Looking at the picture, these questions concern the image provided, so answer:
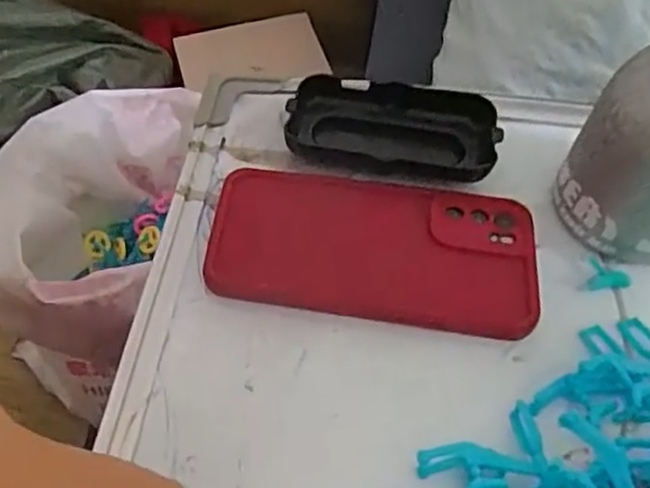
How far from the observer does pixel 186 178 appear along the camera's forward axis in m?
0.373

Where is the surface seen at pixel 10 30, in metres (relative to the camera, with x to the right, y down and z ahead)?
(-0.472, -0.322, 0.937)

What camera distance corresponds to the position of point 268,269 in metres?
0.339

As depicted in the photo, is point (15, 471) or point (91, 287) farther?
point (91, 287)

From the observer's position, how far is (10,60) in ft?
3.139

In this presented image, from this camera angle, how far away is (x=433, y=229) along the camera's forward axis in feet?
1.156

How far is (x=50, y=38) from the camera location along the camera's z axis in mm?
958

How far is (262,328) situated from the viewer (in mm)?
329

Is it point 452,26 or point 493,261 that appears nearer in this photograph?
point 493,261

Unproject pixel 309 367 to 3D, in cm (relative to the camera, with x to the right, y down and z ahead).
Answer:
(-0.9, 5.9, 32.1)

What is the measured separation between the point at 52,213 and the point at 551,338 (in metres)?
0.400

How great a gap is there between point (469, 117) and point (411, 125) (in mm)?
31

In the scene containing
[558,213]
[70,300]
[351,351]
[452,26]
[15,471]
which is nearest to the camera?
[15,471]

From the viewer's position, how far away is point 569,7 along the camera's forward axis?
0.573 m

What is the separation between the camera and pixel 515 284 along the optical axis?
1.121ft

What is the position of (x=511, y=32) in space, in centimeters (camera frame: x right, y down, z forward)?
(14.8, -17.4, 57.6)

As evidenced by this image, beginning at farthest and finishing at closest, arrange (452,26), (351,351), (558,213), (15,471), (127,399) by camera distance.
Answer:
(452,26)
(558,213)
(351,351)
(127,399)
(15,471)

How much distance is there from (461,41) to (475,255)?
0.334 meters

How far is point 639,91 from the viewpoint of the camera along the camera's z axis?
309 millimetres

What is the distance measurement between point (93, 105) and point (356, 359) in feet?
1.443

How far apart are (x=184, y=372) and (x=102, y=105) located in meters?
0.418

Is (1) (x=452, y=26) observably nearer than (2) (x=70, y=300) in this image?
No

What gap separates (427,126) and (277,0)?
2.620ft
